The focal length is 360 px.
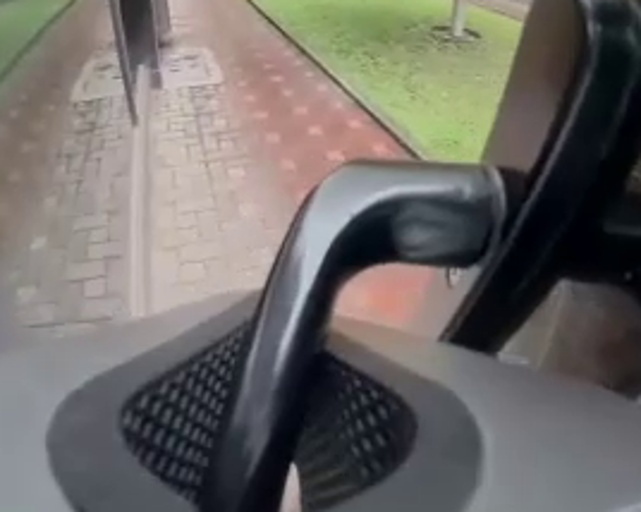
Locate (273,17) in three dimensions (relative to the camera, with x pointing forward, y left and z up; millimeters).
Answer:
(3704, 529, 2873)

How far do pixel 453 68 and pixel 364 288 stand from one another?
2.470 m

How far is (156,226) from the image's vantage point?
1.588 metres

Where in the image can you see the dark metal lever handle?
[391,218]

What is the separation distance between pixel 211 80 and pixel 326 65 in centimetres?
101.5

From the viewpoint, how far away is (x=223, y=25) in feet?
11.631

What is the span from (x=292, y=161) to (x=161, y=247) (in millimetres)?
868

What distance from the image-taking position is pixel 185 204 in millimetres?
1691

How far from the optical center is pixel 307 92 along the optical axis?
2517 millimetres

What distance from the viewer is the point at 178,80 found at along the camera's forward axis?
2.531 meters

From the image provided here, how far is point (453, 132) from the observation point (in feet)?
7.251

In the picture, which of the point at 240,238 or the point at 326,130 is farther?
the point at 326,130

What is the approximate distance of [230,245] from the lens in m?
1.568

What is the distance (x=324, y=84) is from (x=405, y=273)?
1792mm

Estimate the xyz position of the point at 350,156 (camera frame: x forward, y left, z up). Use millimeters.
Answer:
(2033, -181, 558)

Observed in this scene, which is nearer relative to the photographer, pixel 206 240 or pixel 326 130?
pixel 206 240

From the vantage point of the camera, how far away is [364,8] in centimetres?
407.3
